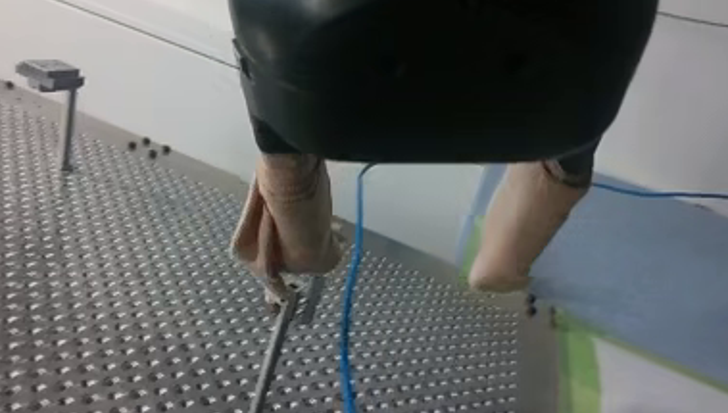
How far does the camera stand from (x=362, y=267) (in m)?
0.633

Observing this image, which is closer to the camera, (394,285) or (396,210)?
(394,285)

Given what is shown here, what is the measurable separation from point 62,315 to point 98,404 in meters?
0.094

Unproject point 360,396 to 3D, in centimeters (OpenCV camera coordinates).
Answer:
(-0.3, 14.6, 44.6)

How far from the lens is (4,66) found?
1.318m

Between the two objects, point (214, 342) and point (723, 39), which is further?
point (723, 39)

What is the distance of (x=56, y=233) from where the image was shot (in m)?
0.523

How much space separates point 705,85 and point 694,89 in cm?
2.1

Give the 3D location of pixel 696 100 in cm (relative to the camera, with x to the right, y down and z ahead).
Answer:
(66.2, -21.0, 115.7)

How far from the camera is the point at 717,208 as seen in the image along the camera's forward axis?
1.201m

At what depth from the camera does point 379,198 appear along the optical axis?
118.9 centimetres

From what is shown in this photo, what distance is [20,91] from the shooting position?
793 mm

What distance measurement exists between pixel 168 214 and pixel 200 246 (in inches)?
2.63

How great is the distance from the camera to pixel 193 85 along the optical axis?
1222 millimetres

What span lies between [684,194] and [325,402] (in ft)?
3.434

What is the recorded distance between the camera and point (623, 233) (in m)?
1.021
